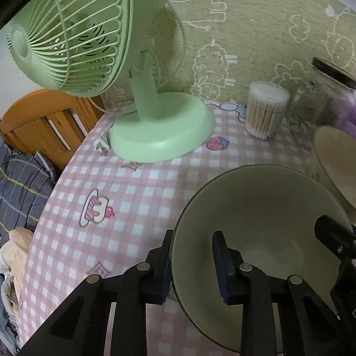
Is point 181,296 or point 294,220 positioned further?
point 294,220

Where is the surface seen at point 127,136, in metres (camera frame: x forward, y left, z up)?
(0.235, 0.074, 0.062)

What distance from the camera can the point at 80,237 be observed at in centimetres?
17.3

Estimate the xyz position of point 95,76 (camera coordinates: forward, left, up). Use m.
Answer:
(0.113, 0.072, 0.088)

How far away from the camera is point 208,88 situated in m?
0.29

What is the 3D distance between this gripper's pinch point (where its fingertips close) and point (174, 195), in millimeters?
69

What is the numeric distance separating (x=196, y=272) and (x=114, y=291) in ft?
0.18

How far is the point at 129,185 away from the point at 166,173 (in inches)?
1.97

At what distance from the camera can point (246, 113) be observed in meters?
0.22

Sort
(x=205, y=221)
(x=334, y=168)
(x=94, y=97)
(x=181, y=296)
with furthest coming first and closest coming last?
(x=94, y=97)
(x=334, y=168)
(x=205, y=221)
(x=181, y=296)

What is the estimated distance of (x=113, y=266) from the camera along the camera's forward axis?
0.15m

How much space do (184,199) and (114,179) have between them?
0.333 ft

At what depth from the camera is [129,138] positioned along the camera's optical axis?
0.23m

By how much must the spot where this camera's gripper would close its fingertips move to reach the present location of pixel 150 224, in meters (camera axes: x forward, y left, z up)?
(0.046, 0.041, -0.004)

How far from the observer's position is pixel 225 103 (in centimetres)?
28.6

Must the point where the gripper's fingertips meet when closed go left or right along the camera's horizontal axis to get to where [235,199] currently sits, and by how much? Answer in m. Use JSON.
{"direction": "right", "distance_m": 0.034}

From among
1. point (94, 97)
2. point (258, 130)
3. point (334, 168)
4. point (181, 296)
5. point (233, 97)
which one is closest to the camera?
point (181, 296)

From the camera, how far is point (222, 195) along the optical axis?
12.1 centimetres

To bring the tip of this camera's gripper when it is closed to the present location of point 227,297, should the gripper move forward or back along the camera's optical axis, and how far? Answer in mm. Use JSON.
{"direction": "back", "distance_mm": 67}

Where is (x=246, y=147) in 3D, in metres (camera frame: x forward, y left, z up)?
(0.218, -0.095, 0.044)

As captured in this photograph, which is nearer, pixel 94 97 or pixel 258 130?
pixel 258 130

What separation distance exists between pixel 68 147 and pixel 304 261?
0.76 m

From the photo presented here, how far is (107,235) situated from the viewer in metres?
0.17

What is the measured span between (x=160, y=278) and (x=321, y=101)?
0.819 feet

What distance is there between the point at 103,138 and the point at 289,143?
0.967 feet

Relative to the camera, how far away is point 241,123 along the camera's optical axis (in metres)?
0.25

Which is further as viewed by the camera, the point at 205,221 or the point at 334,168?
the point at 334,168
